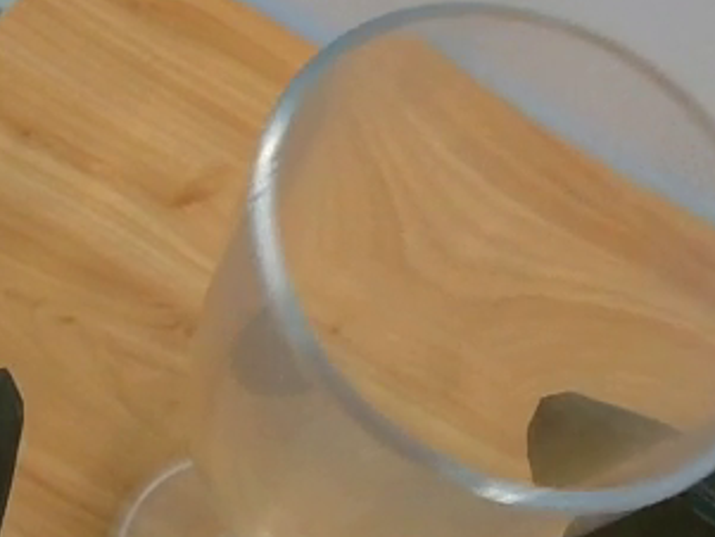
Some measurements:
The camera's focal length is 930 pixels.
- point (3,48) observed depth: 12.8 inches
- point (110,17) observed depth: 13.6 inches
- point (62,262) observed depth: 11.6 inches
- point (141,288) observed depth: 11.8 inches
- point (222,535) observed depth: 10.7 inches
